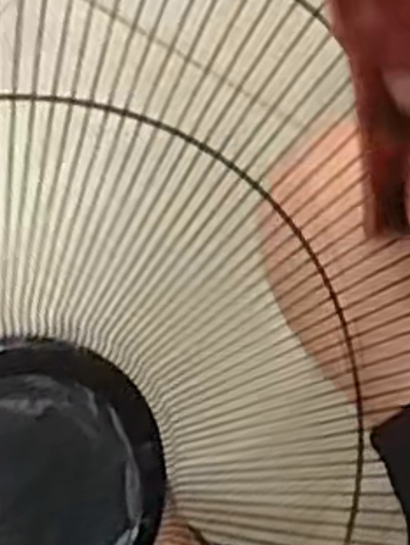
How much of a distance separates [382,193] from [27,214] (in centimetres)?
14.5

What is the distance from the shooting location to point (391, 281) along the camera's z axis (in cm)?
43.8

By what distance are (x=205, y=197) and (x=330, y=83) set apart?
69 millimetres

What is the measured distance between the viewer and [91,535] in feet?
1.37

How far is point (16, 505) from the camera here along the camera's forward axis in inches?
15.96

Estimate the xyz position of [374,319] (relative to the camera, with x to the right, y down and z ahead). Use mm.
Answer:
(74, 21, 446)

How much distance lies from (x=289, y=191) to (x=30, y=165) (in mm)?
106

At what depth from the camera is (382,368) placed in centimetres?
46.2

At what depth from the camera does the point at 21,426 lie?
15.80 inches

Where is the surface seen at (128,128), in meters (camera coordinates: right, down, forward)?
(-0.029, -0.055, 0.389)

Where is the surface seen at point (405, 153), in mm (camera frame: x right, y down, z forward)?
(83, -49, 416)

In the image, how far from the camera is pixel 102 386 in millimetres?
411

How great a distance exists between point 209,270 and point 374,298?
0.07 meters

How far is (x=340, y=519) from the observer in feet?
1.52

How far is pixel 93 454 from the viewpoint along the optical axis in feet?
1.36

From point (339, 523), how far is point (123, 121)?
8.09 inches

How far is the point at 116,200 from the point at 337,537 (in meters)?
0.18

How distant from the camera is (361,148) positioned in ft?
1.37
